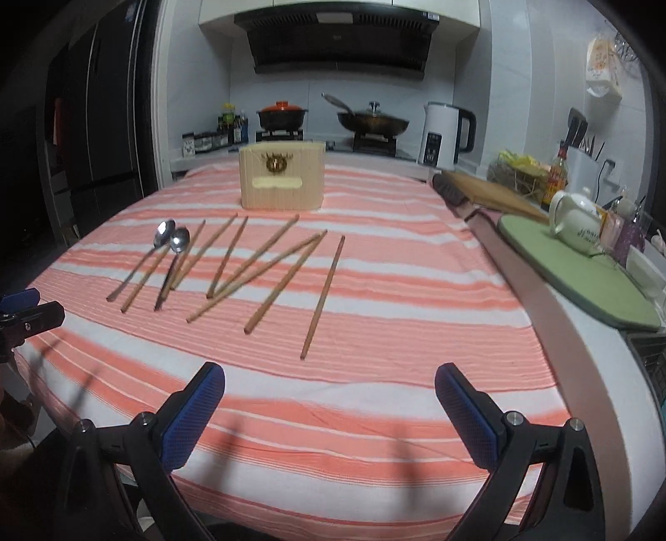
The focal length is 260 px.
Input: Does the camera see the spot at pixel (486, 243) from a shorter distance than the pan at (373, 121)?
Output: Yes
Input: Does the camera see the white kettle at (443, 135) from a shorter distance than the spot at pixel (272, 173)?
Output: No
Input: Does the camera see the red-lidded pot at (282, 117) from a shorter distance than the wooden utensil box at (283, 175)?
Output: No
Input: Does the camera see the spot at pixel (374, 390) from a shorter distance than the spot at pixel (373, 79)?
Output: Yes
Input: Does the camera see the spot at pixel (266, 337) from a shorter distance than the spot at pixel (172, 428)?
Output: No
